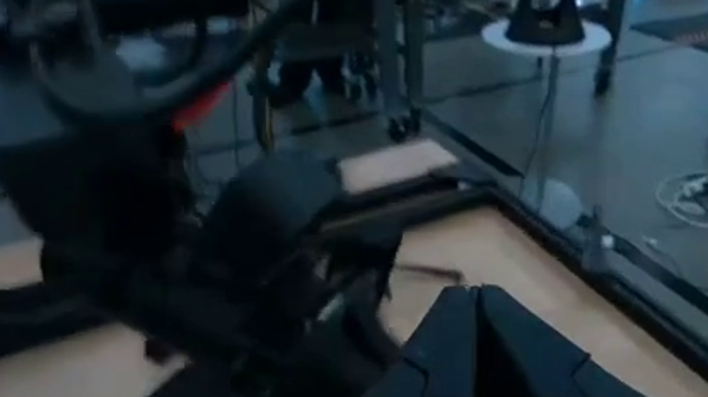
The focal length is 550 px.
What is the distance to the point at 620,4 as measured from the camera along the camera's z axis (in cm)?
289.3

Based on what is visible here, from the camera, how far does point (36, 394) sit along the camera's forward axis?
45.8cm

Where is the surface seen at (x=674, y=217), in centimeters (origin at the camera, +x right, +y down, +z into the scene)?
(119.8, 6.9, 193.8)

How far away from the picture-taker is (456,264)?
553 mm

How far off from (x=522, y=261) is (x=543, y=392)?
511 millimetres

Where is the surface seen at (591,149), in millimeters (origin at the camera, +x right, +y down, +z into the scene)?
(1100, -229, 2464)

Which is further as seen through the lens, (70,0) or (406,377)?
(70,0)

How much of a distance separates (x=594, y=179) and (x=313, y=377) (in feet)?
7.397

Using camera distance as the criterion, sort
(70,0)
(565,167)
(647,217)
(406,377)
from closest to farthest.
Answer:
(406,377), (70,0), (647,217), (565,167)

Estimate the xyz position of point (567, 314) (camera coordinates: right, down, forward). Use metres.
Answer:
(0.193, 0.105, 0.479)

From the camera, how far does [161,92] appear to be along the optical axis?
0.222 meters

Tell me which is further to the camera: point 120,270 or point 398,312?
point 398,312

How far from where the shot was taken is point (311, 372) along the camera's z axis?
0.714ft

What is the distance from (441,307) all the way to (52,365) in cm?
48.5

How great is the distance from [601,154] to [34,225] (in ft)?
8.265

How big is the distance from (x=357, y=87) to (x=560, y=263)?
2.507 m

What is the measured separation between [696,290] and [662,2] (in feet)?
13.203

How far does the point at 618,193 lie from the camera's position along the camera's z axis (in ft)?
6.939

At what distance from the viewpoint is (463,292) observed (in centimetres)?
10.0

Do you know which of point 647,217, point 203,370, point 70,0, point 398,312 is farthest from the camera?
point 647,217

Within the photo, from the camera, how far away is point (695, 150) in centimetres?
235.9

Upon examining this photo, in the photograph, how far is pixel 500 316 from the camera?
0.086m
